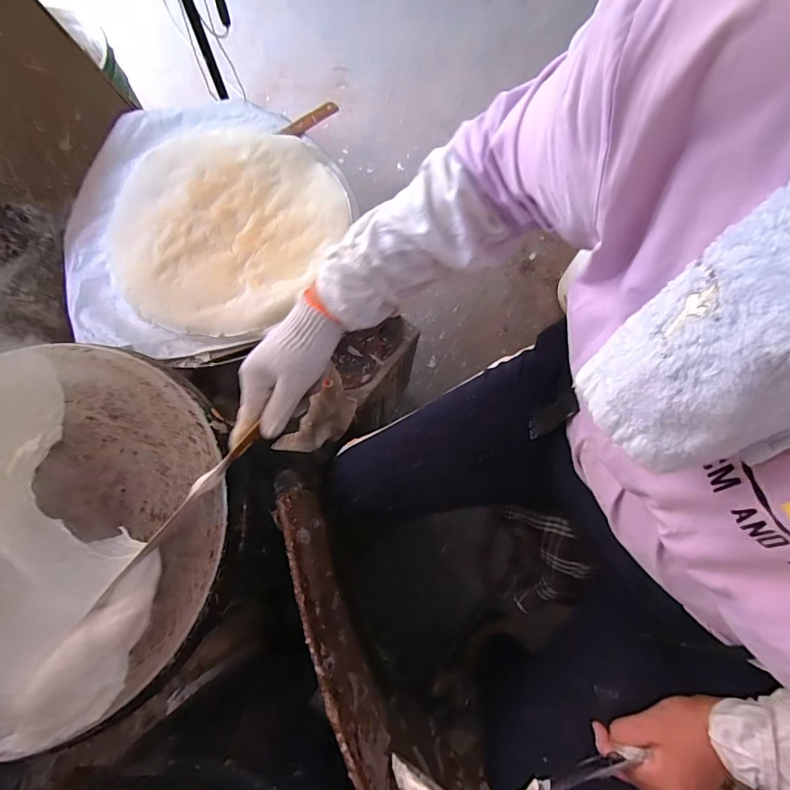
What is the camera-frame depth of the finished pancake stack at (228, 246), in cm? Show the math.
Edge pixels: (109, 223), (351, 223)
Physical size across the view ~ 39.1 cm
Apparent size = 351 - 109 = 242 px
Focal length ~ 430 px
Depth = focal length * physical size / apparent size = 430 * 39.1 / 242 = 69.5 cm
